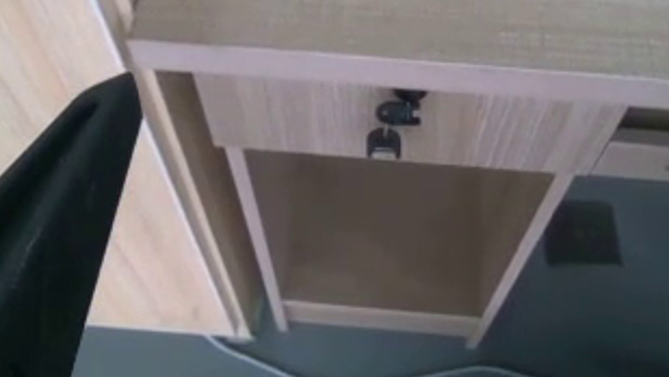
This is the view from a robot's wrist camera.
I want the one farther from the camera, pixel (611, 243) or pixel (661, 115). Pixel (611, 243).
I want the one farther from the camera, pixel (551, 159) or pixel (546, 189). Pixel (546, 189).
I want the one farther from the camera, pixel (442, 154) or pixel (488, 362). Pixel (488, 362).
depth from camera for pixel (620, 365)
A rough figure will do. Roughly 1043mm.
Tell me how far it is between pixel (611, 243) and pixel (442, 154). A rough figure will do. Roughly 688mm.
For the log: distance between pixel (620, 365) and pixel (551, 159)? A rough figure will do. Roughly 633mm.
